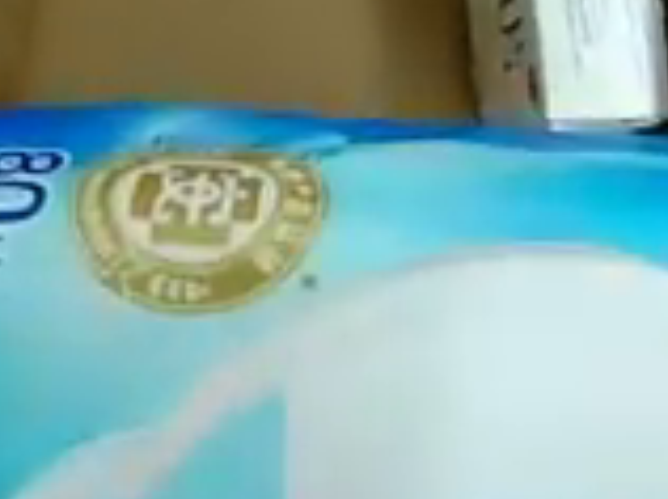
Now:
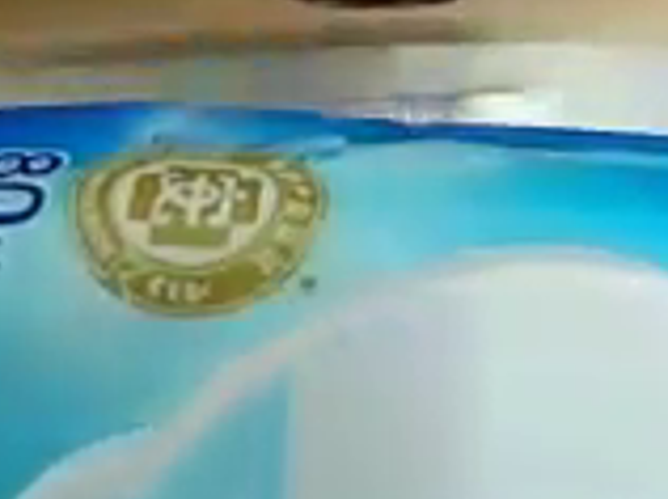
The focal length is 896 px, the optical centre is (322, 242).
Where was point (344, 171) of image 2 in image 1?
moved
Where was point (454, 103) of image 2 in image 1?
out of view
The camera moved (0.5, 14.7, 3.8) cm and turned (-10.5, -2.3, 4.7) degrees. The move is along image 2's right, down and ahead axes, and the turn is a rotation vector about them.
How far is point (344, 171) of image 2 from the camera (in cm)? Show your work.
In image 1: it moved, so can't triangulate
Depth ~ 6.9 cm
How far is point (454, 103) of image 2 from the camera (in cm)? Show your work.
In image 1: out of view, so can't triangulate
Depth ~ 21.6 cm
